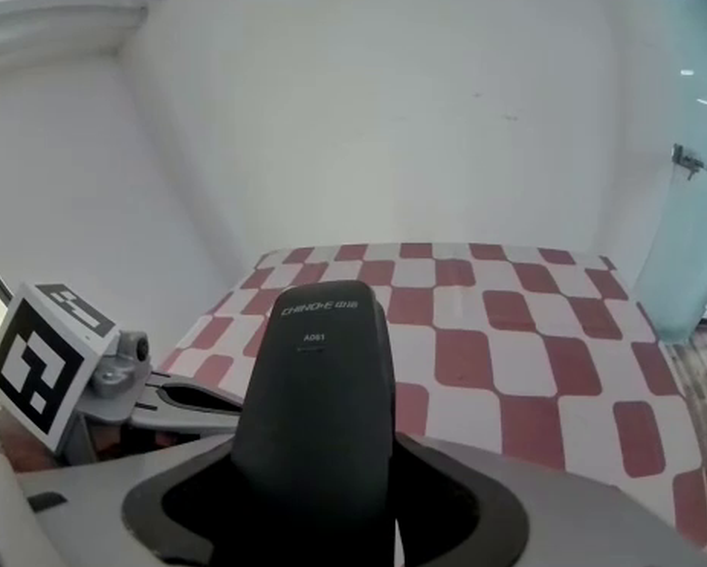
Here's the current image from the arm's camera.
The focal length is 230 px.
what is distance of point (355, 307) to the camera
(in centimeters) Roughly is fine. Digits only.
10
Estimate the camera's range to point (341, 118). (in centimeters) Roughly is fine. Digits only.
82
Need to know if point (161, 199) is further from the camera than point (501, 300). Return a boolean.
True
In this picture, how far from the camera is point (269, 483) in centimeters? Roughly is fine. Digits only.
6
